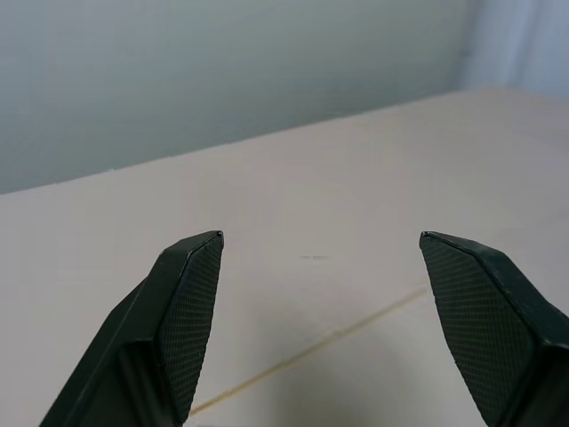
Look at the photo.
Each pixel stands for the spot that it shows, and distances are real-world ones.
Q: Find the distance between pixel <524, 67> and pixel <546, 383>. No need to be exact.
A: 42 in
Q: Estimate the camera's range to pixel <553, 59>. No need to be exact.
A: 32 in
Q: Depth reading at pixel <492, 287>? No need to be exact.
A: 3 in
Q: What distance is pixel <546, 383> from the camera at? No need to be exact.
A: 2 in
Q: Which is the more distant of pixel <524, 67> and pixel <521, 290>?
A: pixel <524, 67>
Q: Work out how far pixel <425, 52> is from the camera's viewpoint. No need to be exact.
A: 35 in
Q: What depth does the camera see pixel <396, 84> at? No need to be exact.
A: 36 in
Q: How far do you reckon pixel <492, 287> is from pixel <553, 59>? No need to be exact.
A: 41 in
